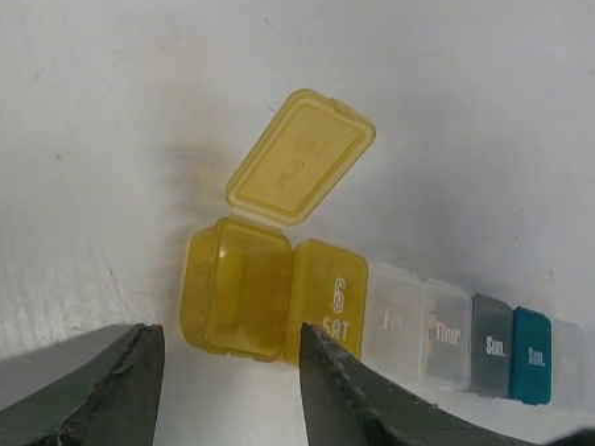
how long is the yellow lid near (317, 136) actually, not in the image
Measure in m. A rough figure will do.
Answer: Roughly 0.04 metres.
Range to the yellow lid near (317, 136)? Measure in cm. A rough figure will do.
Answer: Depth: 13 centimetres.
